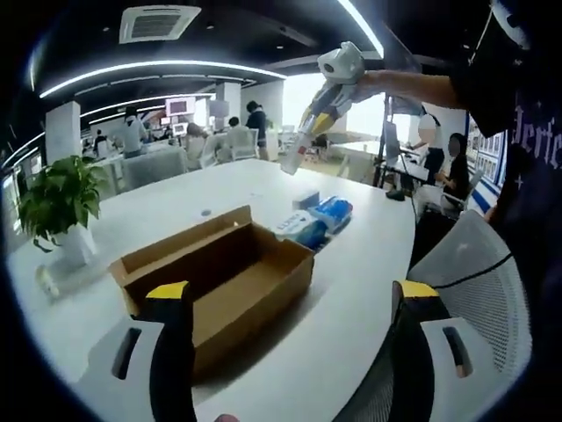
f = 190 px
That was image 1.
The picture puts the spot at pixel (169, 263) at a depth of 0.244 m.
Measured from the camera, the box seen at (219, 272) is 0.327 m away.
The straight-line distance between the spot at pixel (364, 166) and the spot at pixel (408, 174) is 1.599 m.
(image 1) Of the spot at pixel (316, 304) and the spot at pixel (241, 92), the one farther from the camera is the spot at pixel (241, 92).
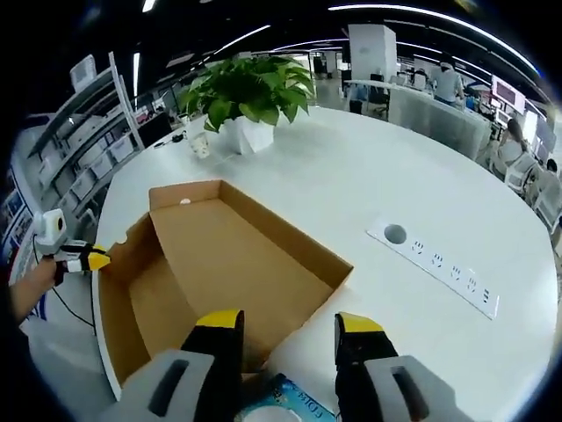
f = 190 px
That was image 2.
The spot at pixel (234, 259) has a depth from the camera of 0.222 m.
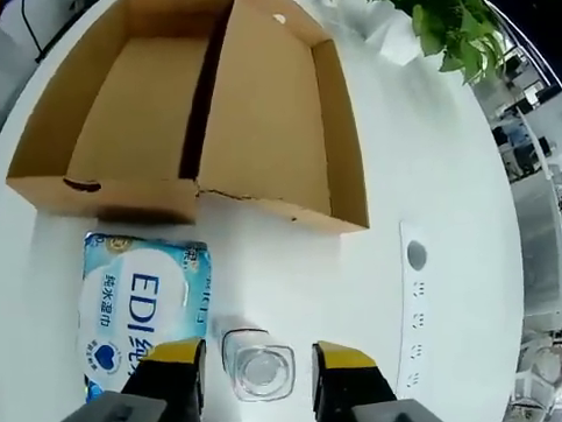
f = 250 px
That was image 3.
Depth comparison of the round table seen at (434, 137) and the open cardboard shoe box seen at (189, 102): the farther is the round table.
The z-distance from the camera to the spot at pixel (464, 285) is 0.319 m.
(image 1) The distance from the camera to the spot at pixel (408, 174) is 0.800 m.
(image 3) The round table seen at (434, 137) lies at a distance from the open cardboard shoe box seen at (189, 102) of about 0.428 m.
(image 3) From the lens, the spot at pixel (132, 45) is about 0.248 m away.
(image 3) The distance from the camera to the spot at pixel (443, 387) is 0.254 m.
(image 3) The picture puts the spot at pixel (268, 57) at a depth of 0.225 m.
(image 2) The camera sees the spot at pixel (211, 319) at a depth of 0.085 m.
